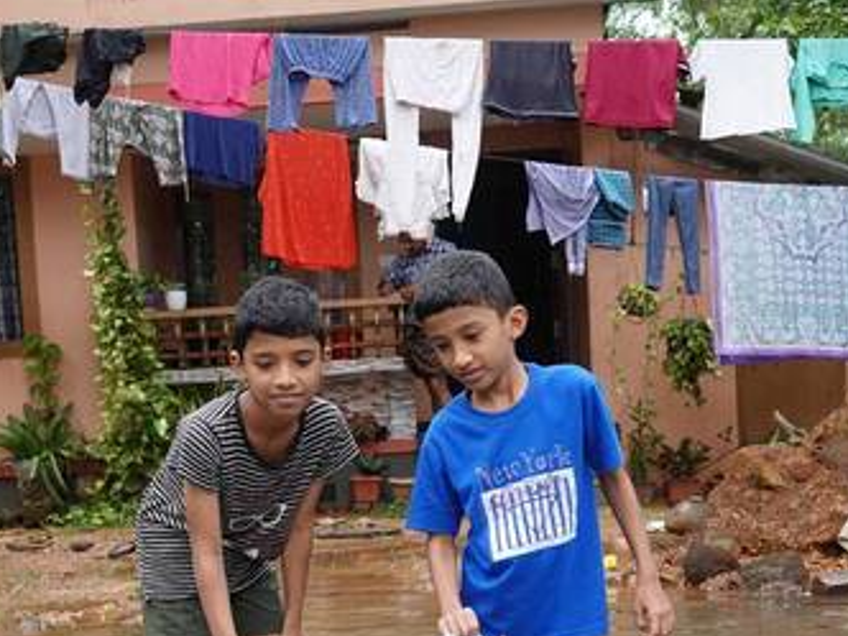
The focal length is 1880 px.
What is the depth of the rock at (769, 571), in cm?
985.9
